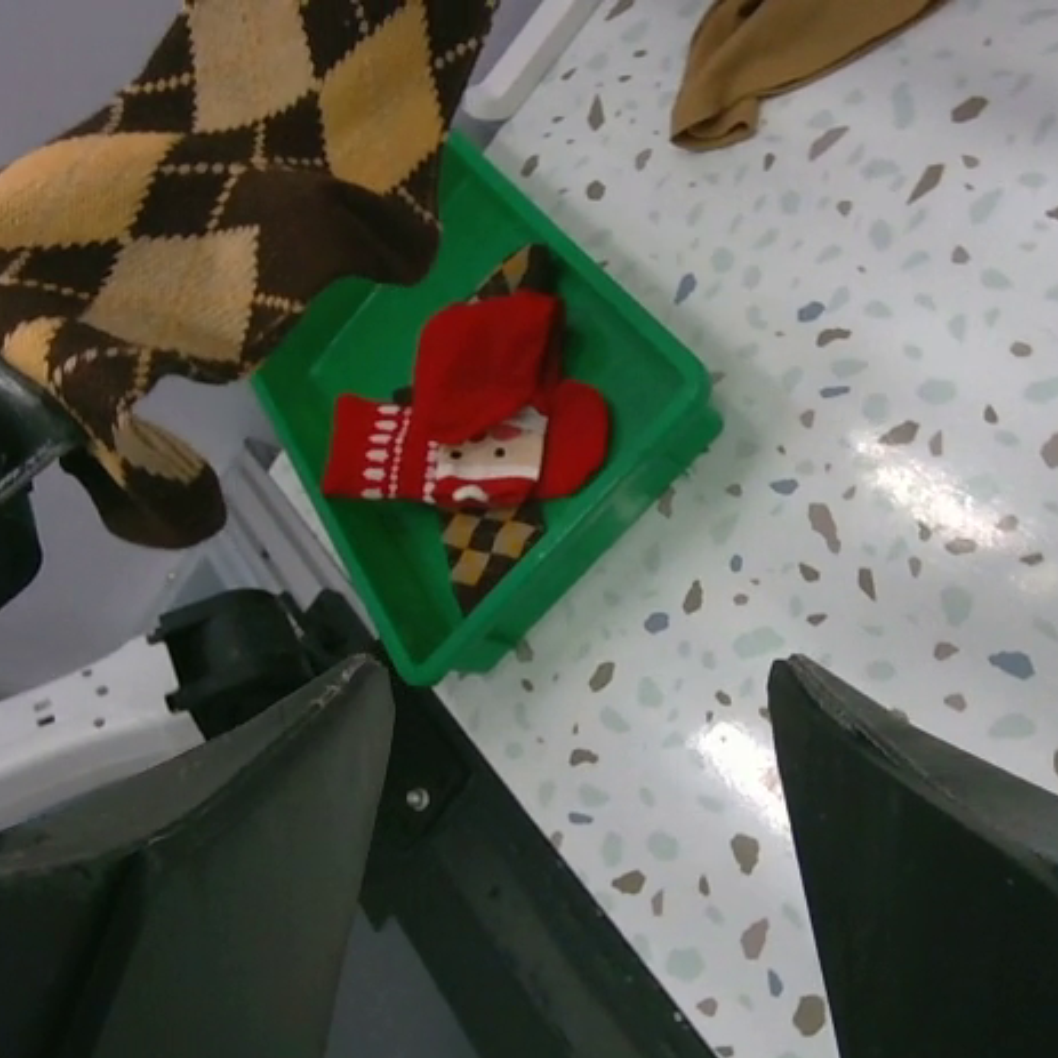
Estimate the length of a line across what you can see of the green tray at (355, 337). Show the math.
Physical span: about 24.0 cm
Opposite edges: (336, 548), (600, 271)
Span in the image = sqrt((600 - 336)^2 + (548 - 271)^2) = 383 px
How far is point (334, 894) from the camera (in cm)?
11.8
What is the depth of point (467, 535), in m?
0.597
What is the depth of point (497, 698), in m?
0.561
